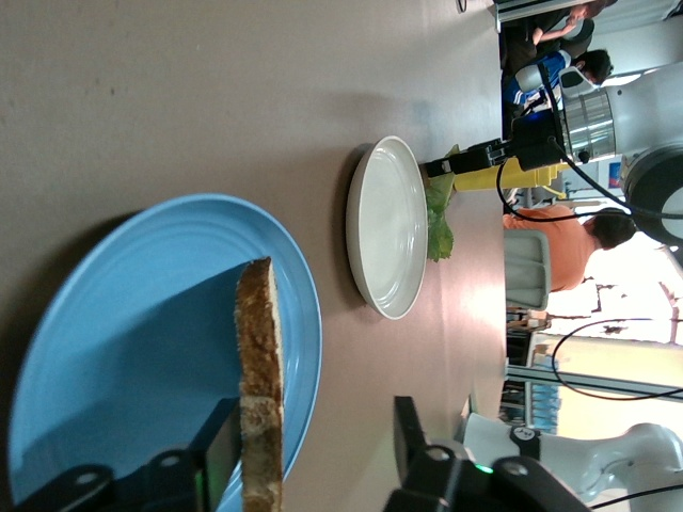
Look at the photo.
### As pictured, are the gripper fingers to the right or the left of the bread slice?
Right.

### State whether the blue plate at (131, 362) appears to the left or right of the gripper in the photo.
Left.

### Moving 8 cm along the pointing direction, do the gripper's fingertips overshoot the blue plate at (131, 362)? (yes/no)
Yes.

